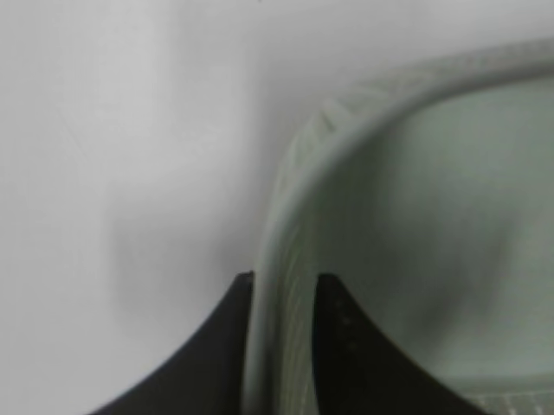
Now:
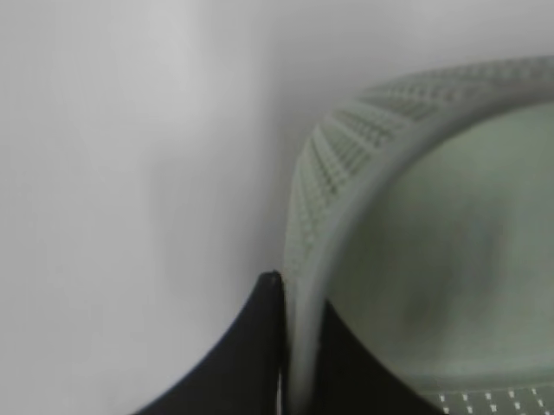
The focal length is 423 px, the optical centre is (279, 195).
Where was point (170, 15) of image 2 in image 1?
[215, 152]
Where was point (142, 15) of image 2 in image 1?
[181, 148]
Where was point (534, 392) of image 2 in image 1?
out of view
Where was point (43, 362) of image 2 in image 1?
out of view
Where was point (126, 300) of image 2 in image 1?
out of view
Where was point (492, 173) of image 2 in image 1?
out of view
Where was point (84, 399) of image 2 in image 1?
out of view
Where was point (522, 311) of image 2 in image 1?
out of view
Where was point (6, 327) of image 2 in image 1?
out of view
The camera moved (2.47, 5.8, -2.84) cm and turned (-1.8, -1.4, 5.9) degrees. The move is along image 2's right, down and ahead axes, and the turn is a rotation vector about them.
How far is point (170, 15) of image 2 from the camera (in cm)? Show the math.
Match in image 1: (215, 152)
Lens distortion: small
With the camera's turn undone = (215, 152) rotated by (1.8, 1.4, -5.9) degrees = (221, 145)
Shift in y = 145 - 15 = 130 px
Pixels from centre = 145 - 195 = -50 px
Depth = (focal length * move down - pixels from centre * move ahead) / shift = (423 * 5.8 - (-50) * (-2.84)) / 130 = (2453.4 - 142) / 130 = 2311.4 / 130 = 17.8 cm
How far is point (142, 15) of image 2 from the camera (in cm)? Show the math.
Match in image 1: (181, 148)
Lens distortion: small
With the camera's turn undone = (181, 148) rotated by (1.8, 1.4, -5.9) degrees = (187, 145)
Shift in y = 145 - 15 = 130 px
Pixels from centre = 145 - 195 = -50 px
Depth = (focal length * move down - pixels from centre * move ahead) / shift = (423 * 5.8 - (-50) * (-2.84)) / 130 = (2453.4 - 142) / 130 = 2311.4 / 130 = 17.8 cm
